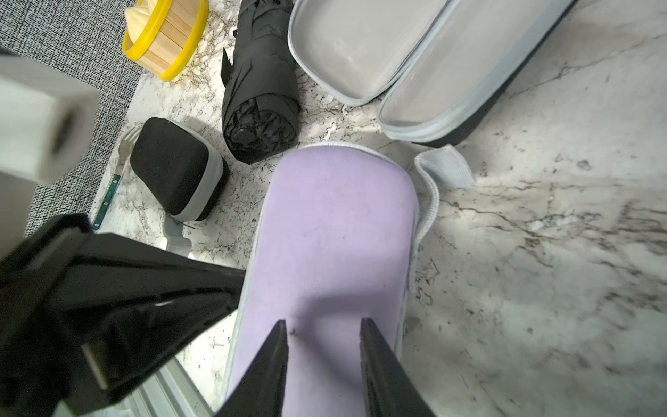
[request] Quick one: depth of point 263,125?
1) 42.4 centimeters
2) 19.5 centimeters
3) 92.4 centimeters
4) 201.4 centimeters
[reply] 2)
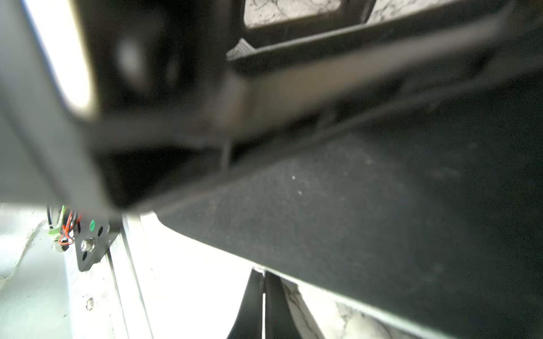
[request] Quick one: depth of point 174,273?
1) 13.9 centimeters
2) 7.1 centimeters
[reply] 1)
